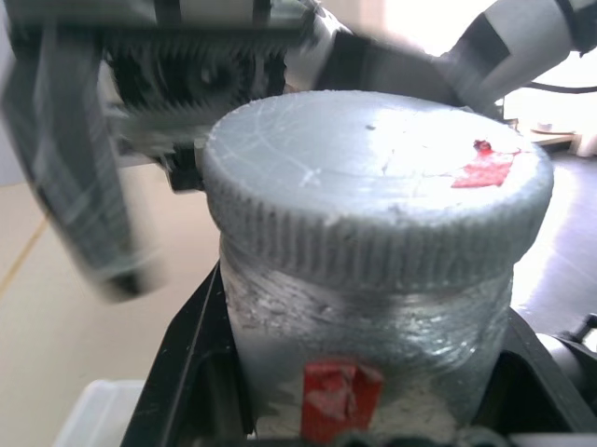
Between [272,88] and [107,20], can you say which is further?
[272,88]

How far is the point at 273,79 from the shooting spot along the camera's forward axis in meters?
0.10

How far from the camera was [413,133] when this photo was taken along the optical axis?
60mm

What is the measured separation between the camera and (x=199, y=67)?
0.09m

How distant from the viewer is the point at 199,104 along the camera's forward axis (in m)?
0.10

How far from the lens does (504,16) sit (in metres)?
0.24

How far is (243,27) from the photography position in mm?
89

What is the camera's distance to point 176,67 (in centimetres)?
9.1

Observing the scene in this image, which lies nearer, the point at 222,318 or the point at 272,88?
the point at 222,318

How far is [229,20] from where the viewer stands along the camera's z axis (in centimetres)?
8.6

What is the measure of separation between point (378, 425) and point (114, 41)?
9.2 centimetres

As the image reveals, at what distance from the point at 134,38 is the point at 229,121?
0.129 feet

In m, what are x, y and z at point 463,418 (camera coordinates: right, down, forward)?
(0.028, 0.034, 0.063)

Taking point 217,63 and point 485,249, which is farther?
point 217,63

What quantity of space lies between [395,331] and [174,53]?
0.261 feet

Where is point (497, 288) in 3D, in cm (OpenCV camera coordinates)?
(3.1, 1.0, 5.6)

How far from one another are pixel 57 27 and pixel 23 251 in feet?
1.45

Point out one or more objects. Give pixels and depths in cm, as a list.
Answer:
- jar (363, 326): 5.4 cm
